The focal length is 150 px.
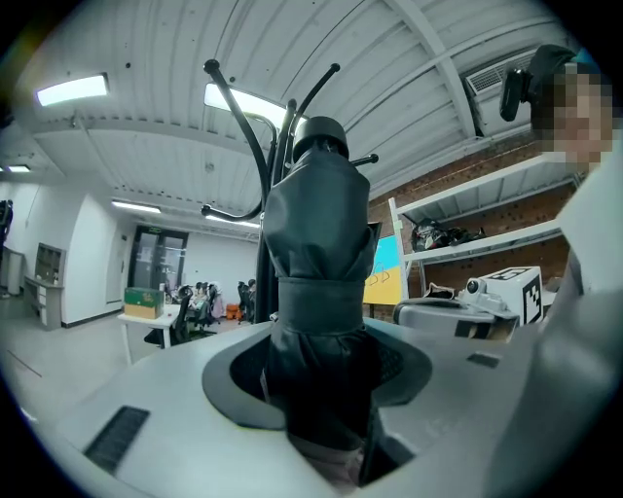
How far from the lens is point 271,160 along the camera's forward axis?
0.245 metres

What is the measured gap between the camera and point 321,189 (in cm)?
7.9

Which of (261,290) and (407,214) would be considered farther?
(407,214)

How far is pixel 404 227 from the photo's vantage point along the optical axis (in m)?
1.707

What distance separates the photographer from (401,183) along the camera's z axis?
178.0 centimetres

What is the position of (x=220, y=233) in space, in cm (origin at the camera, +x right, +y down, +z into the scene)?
(-273.6, -41.9, 393.0)

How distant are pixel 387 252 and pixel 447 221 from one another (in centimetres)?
76.4

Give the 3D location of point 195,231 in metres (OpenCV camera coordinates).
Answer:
(-3.335, -0.484, 3.506)

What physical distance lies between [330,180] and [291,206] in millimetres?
27

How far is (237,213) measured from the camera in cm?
322.2

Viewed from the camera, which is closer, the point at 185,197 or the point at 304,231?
the point at 304,231

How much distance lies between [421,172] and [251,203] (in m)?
3.120

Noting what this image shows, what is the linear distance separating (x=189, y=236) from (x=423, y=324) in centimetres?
497.8

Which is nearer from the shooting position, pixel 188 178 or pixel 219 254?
pixel 188 178

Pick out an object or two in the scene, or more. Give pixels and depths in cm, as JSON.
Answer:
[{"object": "umbrella", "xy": [316, 254], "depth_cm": 7.7}]

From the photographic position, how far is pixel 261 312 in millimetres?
173

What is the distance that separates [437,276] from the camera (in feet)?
4.231

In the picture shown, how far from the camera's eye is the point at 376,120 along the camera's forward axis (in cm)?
123.5
